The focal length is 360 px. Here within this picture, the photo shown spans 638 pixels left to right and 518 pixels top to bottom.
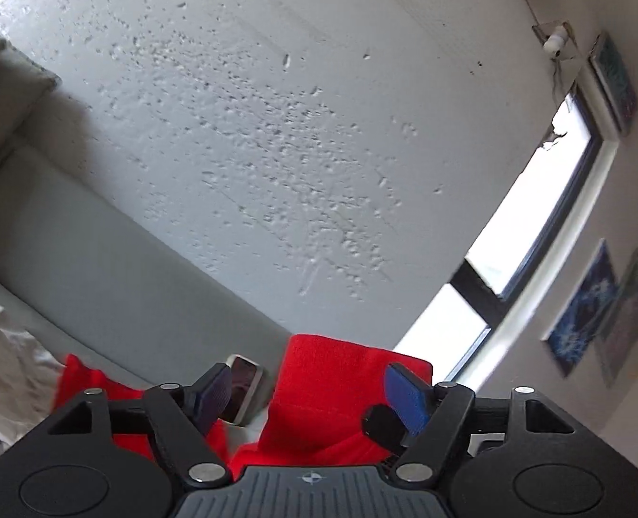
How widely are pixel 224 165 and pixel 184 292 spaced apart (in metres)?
0.330

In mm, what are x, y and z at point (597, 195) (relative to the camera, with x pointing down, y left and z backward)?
(-340, -1357, -1313)

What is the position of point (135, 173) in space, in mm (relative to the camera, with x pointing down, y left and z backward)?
(-221, 453, -781)

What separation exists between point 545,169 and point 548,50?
1.816ft

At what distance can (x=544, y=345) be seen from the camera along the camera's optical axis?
1.396 m

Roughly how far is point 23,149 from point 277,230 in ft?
2.338

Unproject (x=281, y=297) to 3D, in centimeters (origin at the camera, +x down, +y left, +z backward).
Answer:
(10.7, 10.4, -97.4)

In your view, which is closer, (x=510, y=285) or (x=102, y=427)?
(x=102, y=427)

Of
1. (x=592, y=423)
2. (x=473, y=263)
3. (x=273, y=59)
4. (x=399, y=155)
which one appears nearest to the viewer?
(x=273, y=59)

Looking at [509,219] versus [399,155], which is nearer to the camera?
[399,155]

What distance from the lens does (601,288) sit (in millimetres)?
1451

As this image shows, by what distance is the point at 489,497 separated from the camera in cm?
4.7

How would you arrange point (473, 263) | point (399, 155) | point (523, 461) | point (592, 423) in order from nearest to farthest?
1. point (523, 461)
2. point (399, 155)
3. point (473, 263)
4. point (592, 423)

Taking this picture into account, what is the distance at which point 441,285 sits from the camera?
113.1cm

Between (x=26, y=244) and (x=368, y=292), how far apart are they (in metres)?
0.933

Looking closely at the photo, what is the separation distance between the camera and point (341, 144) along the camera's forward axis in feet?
3.023

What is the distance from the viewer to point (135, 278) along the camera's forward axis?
2.346 feet

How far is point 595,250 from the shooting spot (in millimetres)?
1371

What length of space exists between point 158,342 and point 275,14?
0.880m

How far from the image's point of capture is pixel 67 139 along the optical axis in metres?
0.697

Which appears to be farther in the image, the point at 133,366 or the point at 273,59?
the point at 273,59

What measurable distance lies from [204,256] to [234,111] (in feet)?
1.247

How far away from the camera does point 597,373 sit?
168.6 centimetres
